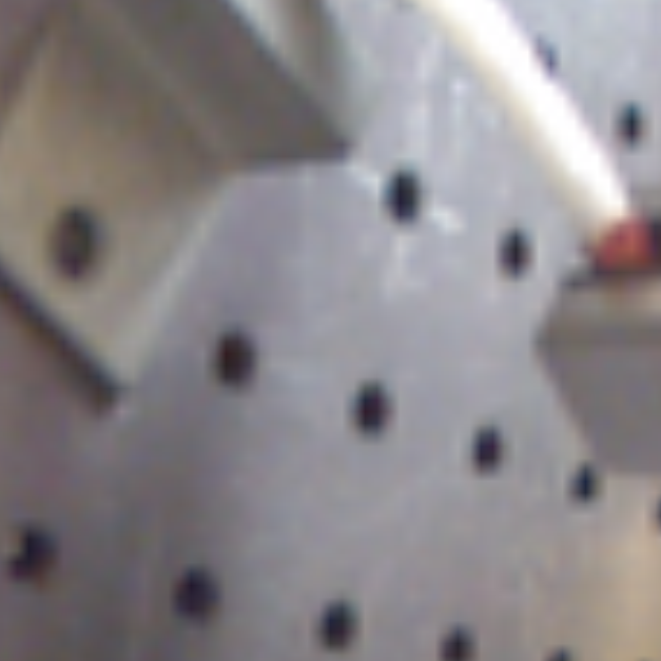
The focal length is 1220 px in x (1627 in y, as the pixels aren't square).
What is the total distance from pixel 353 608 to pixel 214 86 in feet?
0.214

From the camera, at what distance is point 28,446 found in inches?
5.86

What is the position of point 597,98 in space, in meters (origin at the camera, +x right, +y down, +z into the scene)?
(0.047, -0.031, 0.212)

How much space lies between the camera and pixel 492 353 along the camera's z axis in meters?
0.196

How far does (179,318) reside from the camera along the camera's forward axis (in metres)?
0.162

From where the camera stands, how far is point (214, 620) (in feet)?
0.542

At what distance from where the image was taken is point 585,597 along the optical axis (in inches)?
8.32

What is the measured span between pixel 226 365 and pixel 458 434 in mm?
39

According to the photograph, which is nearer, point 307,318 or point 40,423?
point 40,423

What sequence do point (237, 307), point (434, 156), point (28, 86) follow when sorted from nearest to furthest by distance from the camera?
1. point (28, 86)
2. point (237, 307)
3. point (434, 156)

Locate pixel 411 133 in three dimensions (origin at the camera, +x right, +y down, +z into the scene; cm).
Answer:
(1.2, -2.3, 18.5)

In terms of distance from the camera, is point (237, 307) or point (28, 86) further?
point (237, 307)

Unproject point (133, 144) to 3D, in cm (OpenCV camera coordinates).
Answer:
(-2.5, -1.8, 15.3)

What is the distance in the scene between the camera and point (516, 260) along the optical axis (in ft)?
0.674

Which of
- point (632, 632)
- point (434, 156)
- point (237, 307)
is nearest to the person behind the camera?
point (237, 307)

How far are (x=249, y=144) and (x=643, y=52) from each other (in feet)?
0.317

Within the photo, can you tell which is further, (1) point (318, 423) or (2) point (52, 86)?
(1) point (318, 423)

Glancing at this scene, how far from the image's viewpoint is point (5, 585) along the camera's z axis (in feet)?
0.482

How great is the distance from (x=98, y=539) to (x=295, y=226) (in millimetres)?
44

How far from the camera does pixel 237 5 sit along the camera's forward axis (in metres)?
0.133

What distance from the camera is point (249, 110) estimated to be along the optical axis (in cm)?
14.8

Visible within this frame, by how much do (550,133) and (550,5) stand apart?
0.241ft

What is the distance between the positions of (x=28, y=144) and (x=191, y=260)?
0.025 m
